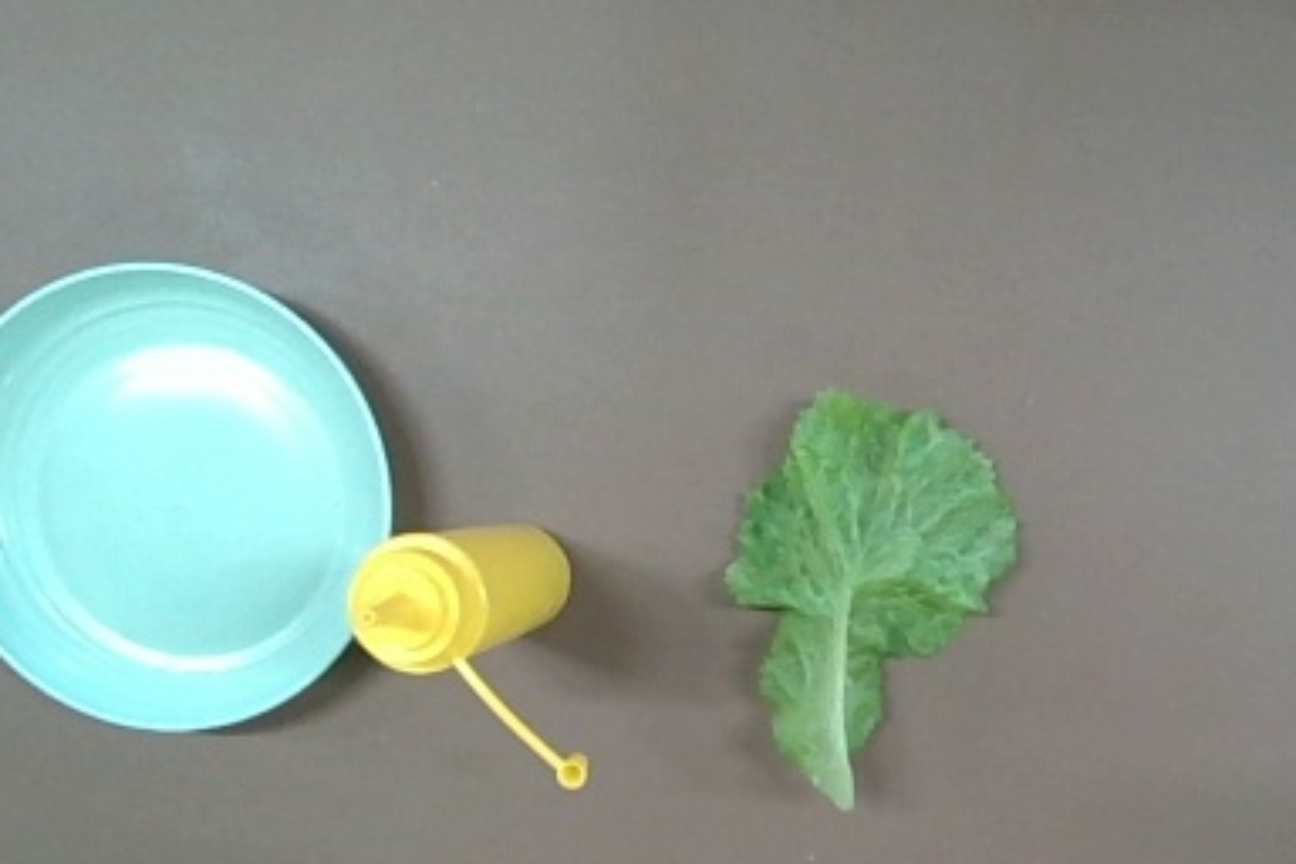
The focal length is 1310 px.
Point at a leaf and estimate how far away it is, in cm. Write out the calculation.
Location: (875, 534)
Endpoints: (766, 697), (950, 431)
Apparent span = √((950 - 766)² + (697 - 431)²) = 323 px
True span ≈ 13.8 cm
Depth = focal length · true span / apparent span = 1310 · 13.8 / 323 = 56.0 cm
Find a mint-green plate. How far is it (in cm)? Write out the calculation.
Location: (156, 467)
Endpoints: (76, 706), (234, 282)
Apparent span = √((234 - 76)² + (706 - 282)²) = 452 px
True span ≈ 19.7 cm
Depth = focal length · true span / apparent span = 1310 · 19.7 / 452 = 57.1 cm
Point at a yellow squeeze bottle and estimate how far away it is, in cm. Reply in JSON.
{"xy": [440, 599], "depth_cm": 42.5}
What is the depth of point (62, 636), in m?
0.571
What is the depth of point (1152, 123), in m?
0.551
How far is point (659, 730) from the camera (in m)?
0.584
